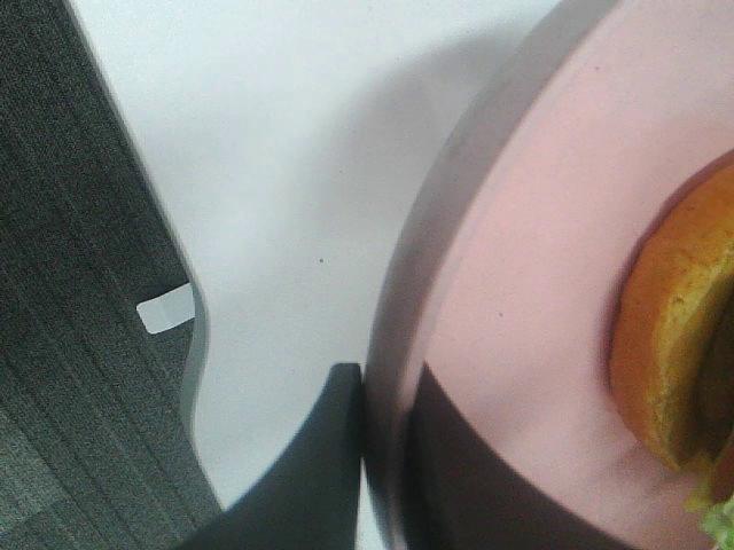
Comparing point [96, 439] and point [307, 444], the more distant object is point [96, 439].
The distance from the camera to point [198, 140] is 17.9 cm.
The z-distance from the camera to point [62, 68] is 86.4 cm.
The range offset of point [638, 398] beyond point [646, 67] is 3.0 cm.
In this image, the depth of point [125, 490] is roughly 113.4 cm.
